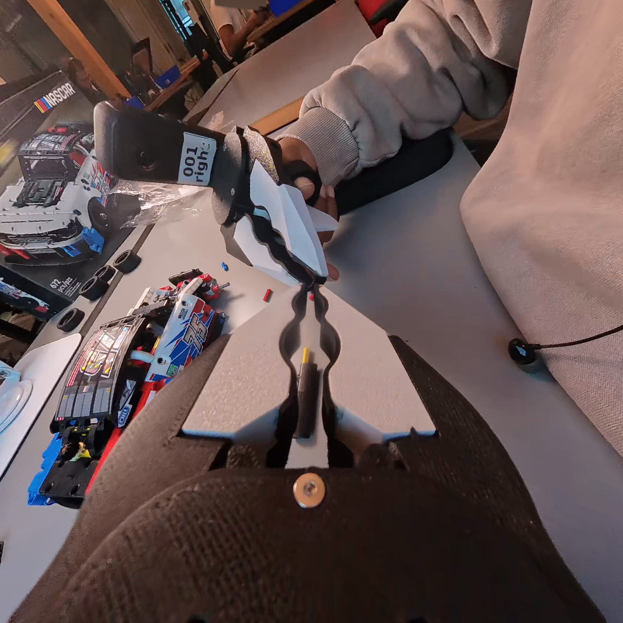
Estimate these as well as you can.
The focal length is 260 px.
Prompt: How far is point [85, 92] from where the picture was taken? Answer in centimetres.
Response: 167.9 centimetres.

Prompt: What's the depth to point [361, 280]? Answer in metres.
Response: 0.250 metres.

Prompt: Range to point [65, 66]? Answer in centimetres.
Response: 259.4 centimetres.

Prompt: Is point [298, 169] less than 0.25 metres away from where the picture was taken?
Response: Yep.

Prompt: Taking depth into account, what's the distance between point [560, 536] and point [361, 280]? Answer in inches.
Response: 7.8 inches.

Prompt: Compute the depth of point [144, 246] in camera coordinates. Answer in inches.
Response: 21.0 inches.

